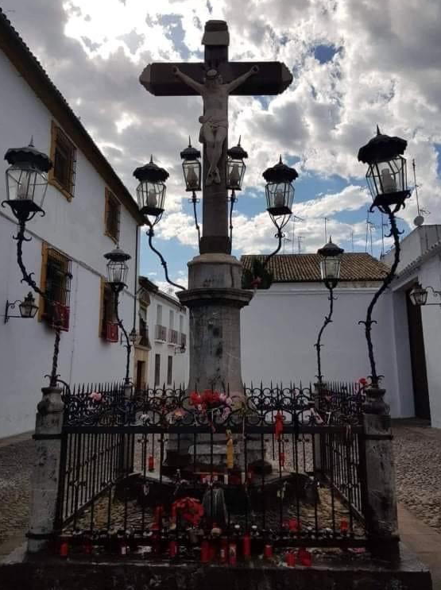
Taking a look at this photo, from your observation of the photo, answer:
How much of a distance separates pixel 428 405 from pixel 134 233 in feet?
42.6

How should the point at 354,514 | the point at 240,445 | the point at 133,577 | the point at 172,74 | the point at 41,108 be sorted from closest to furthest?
the point at 133,577, the point at 354,514, the point at 240,445, the point at 172,74, the point at 41,108

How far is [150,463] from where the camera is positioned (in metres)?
3.91

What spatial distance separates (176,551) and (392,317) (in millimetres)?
14139

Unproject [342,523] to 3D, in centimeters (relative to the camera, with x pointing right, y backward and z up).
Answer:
(84, -292, -158)

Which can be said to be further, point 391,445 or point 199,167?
point 199,167

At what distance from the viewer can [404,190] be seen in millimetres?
3429

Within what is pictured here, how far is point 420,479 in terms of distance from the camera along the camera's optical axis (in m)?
6.24

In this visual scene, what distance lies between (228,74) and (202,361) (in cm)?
335

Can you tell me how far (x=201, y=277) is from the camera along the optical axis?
176 inches

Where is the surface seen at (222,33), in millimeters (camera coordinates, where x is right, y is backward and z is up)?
(27, -4967, 3067)

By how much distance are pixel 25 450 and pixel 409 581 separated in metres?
7.42

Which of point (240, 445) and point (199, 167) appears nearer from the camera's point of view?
point (240, 445)

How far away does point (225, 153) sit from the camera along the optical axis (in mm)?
4908

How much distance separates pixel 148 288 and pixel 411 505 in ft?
58.8

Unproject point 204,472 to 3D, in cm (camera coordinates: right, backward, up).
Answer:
(-14, -367, -154)

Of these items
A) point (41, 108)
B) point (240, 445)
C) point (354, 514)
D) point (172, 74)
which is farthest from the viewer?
point (41, 108)

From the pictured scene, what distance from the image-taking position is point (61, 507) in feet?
9.71

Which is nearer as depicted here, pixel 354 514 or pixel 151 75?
pixel 354 514

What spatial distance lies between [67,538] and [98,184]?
13.0 m

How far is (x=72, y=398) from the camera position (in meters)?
3.19

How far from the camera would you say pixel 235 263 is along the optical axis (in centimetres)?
459

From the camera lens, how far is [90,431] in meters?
3.01
